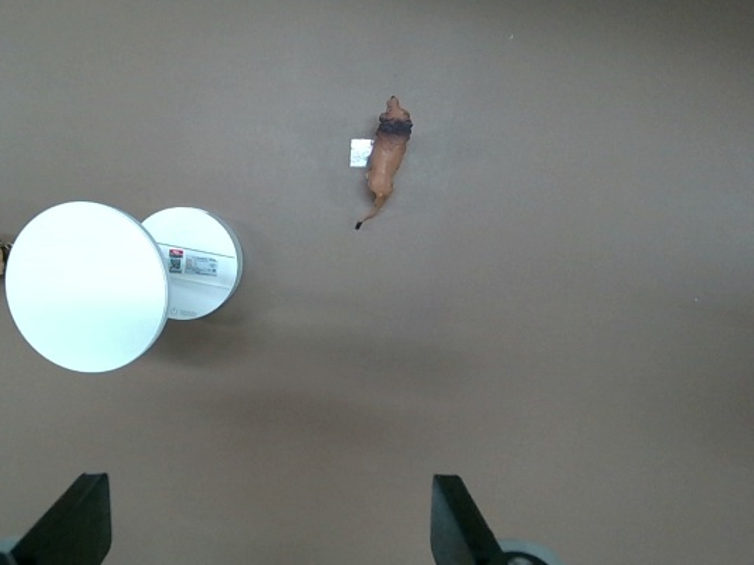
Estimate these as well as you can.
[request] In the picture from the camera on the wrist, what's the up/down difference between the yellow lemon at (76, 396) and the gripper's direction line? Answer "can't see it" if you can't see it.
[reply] can't see it
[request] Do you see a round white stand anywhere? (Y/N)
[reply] Y
